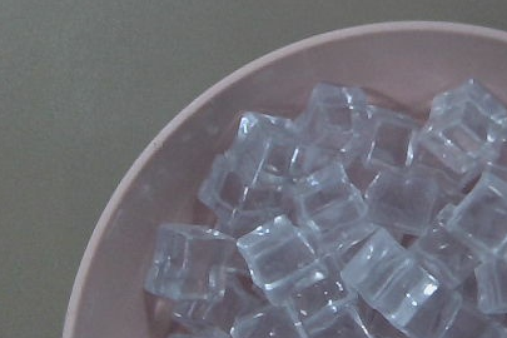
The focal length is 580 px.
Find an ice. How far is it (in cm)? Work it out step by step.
Pixel: (192, 258)
Edges: (182, 299), (200, 227)
Size in pixels = √((200 - 182)² + (299 - 227)²) = 74 px
Actual size ≈ 2.5 cm
Distance = focal length × actual size / size in pixels = 580 × 2.5 / 74 = 19.6 cm
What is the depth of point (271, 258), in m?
0.202
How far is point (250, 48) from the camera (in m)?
0.302
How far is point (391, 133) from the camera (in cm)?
21.2
